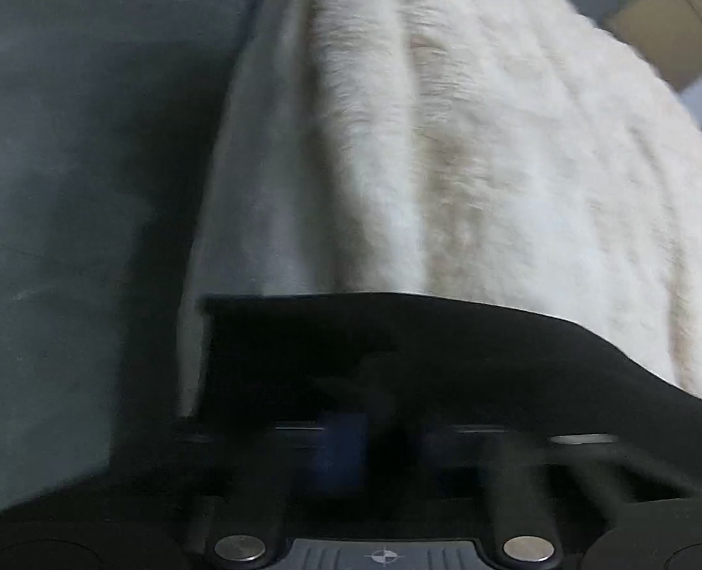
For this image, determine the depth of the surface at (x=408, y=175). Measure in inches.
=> About 8.3 inches
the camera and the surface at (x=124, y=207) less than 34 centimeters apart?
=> No
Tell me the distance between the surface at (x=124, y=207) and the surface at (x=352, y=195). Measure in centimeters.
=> About 59.3 centimeters
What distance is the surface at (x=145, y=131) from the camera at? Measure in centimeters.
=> About 75.2 centimeters
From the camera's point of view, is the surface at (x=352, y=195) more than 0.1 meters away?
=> Yes
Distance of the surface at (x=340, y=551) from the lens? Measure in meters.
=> About 0.061 meters
